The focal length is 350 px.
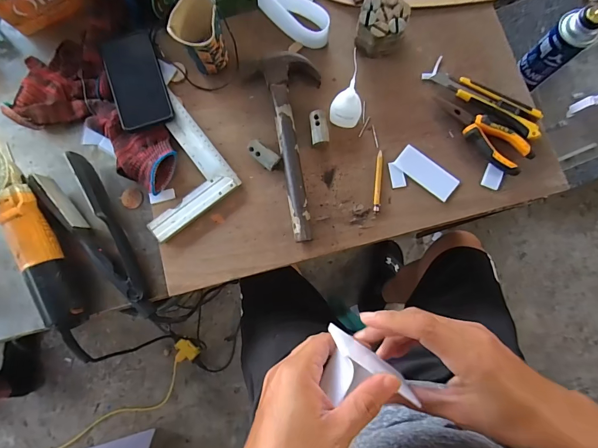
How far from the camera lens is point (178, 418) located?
116.2 cm

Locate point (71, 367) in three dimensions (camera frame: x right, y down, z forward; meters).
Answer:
(-0.810, 0.510, 1.176)

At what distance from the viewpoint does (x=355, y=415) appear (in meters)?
0.246

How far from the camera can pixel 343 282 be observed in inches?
48.64

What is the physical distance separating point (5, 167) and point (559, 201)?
154.3 centimetres

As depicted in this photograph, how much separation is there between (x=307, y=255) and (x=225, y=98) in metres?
0.285

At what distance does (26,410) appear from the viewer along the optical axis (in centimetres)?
119.4

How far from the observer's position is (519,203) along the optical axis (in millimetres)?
514

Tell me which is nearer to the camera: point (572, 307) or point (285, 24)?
point (285, 24)

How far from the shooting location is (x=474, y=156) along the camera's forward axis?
522mm

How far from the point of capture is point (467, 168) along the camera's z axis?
52.1 centimetres

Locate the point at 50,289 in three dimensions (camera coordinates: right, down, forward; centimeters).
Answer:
(-34.8, 9.2, 46.2)

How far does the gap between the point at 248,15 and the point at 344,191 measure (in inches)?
12.93

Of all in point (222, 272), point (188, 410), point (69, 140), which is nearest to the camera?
point (222, 272)

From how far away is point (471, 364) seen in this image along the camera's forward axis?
0.260 m

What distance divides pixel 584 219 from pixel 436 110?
1.100 metres

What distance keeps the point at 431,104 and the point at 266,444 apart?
49.8cm

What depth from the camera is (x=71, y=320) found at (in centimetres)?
48.0

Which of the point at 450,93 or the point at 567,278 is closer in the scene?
the point at 450,93

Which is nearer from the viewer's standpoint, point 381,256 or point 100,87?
point 100,87

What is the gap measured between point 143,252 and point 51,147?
248mm

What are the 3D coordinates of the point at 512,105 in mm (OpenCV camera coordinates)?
(303, -169, 515)

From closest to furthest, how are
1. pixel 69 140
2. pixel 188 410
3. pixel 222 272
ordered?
pixel 222 272 < pixel 69 140 < pixel 188 410
